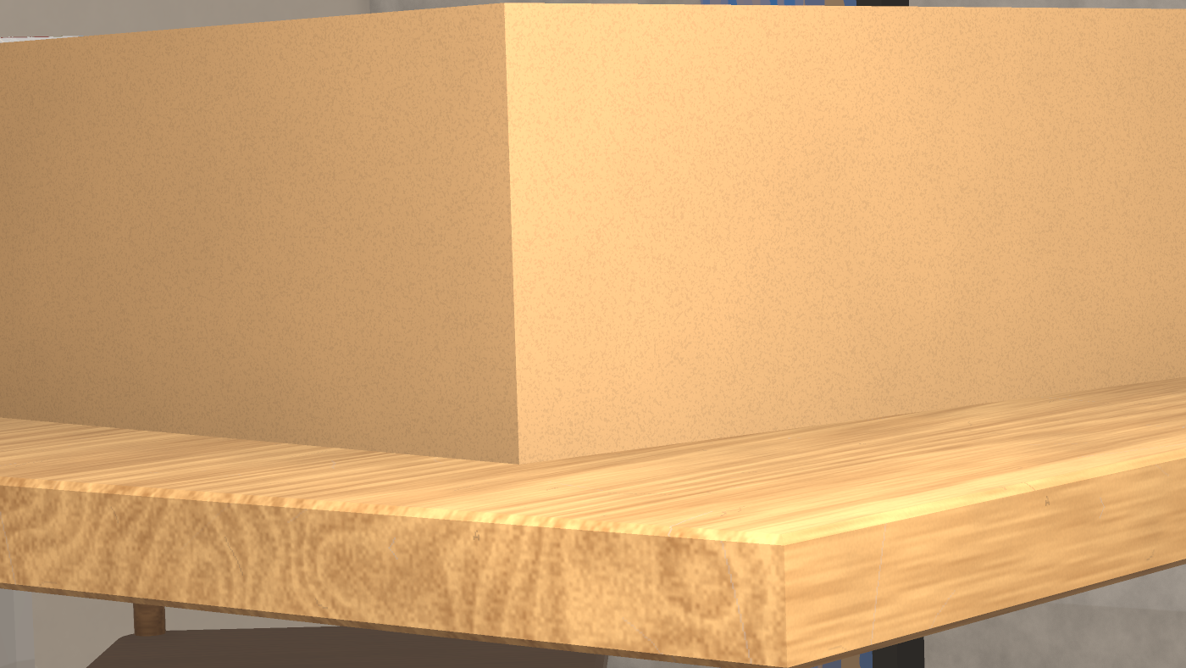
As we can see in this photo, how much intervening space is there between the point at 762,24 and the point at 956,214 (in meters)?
0.100

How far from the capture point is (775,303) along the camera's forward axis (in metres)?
0.847

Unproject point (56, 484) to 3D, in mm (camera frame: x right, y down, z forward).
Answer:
(-139, 39, 776)

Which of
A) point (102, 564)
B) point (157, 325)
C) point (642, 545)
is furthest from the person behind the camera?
point (157, 325)

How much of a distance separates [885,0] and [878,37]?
3204 mm

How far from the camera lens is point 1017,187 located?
91.9 cm

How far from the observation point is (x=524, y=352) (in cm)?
78.2

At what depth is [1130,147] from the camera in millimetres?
957

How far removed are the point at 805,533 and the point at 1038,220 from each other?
31.2 cm

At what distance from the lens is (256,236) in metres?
0.859

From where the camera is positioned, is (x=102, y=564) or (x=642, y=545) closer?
(x=642, y=545)

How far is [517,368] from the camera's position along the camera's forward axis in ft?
2.561

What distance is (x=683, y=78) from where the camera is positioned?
0.819 metres

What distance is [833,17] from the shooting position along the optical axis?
33.85 inches

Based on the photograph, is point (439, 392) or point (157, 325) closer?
point (439, 392)

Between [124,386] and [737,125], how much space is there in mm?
213

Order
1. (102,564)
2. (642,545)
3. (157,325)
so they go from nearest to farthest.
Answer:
(642,545) < (102,564) < (157,325)

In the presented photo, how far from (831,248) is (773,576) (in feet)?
0.800

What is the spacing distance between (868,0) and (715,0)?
1.357 meters

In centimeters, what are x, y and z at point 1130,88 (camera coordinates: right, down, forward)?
(17.2, -7.8, 95.6)

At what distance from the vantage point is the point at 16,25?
190.66 inches

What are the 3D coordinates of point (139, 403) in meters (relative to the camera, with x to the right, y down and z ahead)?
(-0.138, 0.021, 0.908)
